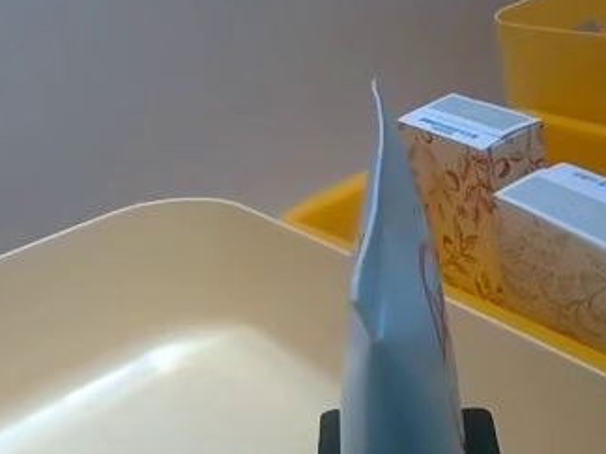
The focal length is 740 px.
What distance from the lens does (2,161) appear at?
367 mm

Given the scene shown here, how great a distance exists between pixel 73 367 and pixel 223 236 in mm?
98

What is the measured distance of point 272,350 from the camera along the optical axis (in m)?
0.365

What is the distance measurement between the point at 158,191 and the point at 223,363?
0.352ft

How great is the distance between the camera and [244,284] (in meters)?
0.371

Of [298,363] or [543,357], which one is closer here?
[543,357]

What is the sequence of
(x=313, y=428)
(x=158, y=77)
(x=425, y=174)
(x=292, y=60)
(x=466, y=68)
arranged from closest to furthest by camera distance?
(x=313, y=428) → (x=425, y=174) → (x=158, y=77) → (x=292, y=60) → (x=466, y=68)

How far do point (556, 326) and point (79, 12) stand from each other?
264 mm

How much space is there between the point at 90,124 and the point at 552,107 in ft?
0.817

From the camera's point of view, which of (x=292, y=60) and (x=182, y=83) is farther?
(x=292, y=60)

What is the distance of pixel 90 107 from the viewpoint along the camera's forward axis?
1.263 ft

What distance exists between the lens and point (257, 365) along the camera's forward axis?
0.363 metres

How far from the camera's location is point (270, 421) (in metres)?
0.328

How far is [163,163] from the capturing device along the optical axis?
417mm

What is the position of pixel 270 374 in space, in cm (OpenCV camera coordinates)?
(-1.5, 7.1, 35.4)

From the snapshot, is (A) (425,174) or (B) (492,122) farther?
(A) (425,174)

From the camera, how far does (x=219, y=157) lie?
437 mm

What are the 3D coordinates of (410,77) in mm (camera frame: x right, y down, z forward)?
(74, -102, 510)

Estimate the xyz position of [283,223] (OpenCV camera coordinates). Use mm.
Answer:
(-8, -1, 327)

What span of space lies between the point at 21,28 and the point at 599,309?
28.1 cm

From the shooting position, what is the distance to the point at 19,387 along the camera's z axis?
35.6cm

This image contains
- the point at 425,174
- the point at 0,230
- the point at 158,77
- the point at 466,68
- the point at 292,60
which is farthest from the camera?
the point at 466,68

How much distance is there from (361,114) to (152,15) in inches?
6.16
